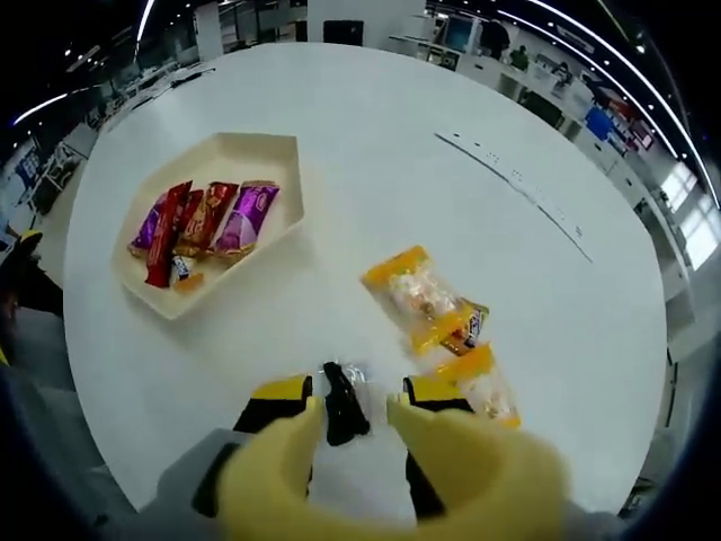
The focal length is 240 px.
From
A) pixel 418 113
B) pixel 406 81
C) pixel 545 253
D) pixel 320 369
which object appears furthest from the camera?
pixel 406 81

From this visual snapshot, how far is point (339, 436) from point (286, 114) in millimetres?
389

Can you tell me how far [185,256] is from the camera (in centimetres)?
15.0

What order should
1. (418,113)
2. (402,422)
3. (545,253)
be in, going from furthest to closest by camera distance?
(418,113), (545,253), (402,422)

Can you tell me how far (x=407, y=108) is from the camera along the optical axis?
31.8cm

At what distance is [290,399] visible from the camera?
8.3 cm

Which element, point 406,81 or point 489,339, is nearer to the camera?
point 489,339

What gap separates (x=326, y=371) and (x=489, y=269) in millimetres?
154

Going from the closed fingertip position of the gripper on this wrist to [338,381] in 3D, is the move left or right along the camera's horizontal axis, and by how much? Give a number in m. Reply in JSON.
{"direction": "left", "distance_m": 0.023}

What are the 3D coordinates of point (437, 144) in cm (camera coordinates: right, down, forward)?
(10.4, -16.9, 26.7)

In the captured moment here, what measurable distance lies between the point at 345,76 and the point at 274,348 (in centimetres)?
55.7

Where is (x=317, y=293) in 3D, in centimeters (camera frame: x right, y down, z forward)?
(-2.9, 1.4, 16.3)

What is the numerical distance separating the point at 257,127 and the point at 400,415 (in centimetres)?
35.8

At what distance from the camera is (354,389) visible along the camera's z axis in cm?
13.3

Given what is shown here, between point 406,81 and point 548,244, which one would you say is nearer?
point 548,244

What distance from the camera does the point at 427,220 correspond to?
202 mm

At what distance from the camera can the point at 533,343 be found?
154 millimetres

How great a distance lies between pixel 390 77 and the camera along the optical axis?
416mm

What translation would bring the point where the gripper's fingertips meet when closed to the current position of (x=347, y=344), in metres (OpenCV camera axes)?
(-0.018, -0.009, 0.021)

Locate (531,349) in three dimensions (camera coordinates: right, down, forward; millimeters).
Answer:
(143, 64, 151)

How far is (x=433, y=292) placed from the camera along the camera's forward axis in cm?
15.4

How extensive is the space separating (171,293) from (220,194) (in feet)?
0.311

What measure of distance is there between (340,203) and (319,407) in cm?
16.6

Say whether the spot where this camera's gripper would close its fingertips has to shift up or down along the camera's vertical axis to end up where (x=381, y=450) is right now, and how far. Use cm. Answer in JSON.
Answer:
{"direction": "down", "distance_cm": 5.5}

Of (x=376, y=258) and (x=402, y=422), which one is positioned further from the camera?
(x=376, y=258)

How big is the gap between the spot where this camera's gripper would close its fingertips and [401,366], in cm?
2.4

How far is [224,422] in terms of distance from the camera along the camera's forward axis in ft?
0.380
